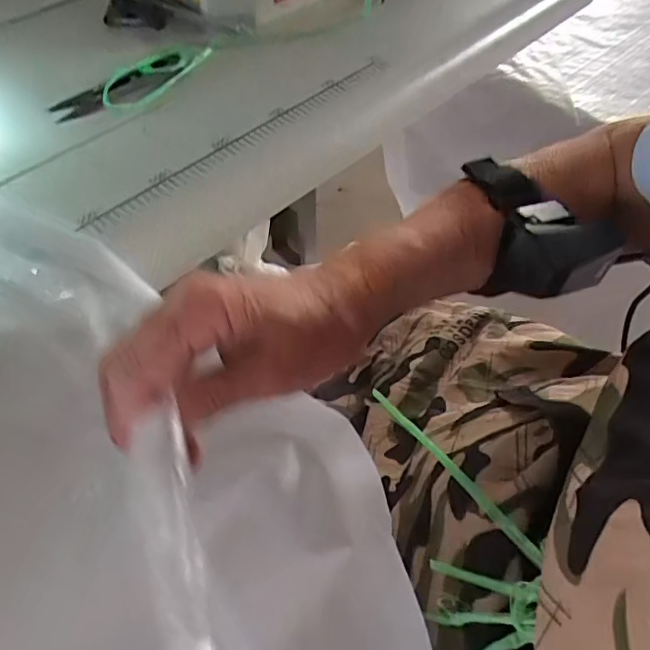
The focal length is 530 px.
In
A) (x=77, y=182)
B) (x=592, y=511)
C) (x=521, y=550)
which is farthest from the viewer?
(x=77, y=182)

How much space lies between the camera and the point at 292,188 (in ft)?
1.20

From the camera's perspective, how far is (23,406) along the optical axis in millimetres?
264

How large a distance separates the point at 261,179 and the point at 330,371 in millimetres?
169

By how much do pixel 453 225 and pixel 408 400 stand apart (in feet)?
0.60

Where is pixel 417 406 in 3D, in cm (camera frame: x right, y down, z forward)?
(7.4, 6.5, 42.1)

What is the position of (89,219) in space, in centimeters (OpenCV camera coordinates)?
(-13.7, -6.1, 30.7)

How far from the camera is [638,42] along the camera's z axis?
711 mm

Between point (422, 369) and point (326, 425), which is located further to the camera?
point (422, 369)

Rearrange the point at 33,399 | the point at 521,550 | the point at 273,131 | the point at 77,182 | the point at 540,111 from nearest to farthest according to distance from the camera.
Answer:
the point at 521,550 < the point at 33,399 < the point at 77,182 < the point at 273,131 < the point at 540,111

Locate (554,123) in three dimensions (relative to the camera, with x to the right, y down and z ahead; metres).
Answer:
(0.267, -0.235, 0.613)

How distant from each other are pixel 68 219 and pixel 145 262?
0.165 ft

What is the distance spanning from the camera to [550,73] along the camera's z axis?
2.123ft

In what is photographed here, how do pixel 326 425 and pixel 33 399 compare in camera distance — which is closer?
pixel 33 399

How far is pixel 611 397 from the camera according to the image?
225 mm

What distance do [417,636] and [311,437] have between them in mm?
125

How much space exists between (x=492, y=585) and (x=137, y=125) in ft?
1.11

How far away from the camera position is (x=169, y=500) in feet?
0.54

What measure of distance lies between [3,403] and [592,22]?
2.569ft

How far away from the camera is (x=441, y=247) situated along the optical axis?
0.27 meters

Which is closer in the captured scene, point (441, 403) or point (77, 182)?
point (77, 182)

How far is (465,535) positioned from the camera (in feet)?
0.83

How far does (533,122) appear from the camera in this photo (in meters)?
0.60
